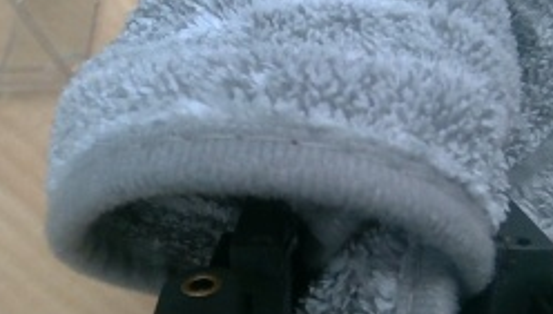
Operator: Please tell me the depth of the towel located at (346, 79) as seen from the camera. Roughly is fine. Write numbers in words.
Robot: Six centimetres.
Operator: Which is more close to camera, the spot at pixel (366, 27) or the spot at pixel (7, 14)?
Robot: The spot at pixel (366, 27).
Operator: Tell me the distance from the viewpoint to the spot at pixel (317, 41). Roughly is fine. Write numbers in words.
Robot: Seven centimetres.
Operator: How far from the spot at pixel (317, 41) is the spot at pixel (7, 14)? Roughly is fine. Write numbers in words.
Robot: Twenty-five centimetres.
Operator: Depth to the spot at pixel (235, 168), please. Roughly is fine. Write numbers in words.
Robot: Seven centimetres.
